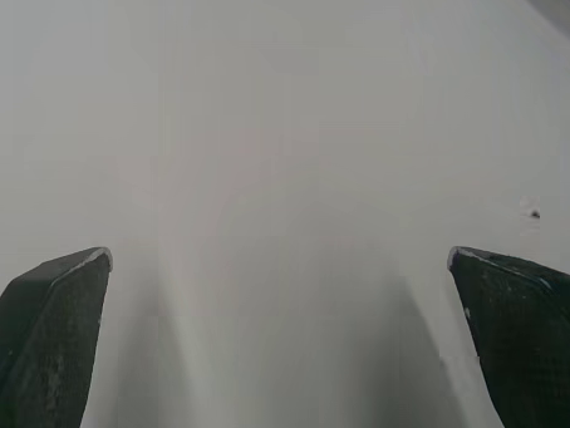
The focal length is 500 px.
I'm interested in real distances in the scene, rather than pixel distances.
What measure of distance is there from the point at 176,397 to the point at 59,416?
4.5 centimetres

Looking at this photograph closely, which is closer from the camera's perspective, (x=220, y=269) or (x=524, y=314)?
(x=524, y=314)

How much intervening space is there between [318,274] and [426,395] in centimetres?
3.7

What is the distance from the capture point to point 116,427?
10.8 cm

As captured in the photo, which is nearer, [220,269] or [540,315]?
[540,315]

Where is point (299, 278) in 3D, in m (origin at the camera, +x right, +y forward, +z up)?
(0.004, 0.126, -0.016)

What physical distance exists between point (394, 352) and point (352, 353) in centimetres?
1.0

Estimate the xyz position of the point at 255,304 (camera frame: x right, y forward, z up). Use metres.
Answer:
(-0.007, 0.123, -0.023)

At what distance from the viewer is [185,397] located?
112mm

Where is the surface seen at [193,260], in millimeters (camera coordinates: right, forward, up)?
(-24, 129, -12)

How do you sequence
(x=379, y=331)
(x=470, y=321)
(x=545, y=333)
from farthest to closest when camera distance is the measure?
(x=379, y=331) → (x=470, y=321) → (x=545, y=333)

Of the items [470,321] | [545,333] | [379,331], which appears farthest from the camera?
[379,331]

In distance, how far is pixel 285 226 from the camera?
0.438ft

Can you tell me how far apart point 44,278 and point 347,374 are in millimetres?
72

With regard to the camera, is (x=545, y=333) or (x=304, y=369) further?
(x=304, y=369)

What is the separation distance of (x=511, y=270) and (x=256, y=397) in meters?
0.061

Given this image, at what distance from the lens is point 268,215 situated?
0.444 feet

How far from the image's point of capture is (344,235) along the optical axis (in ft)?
0.433

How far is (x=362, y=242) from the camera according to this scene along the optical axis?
131mm

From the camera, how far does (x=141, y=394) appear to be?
11.2 cm

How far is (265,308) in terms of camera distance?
122 mm

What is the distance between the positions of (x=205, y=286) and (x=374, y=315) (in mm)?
43

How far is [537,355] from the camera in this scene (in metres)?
0.076
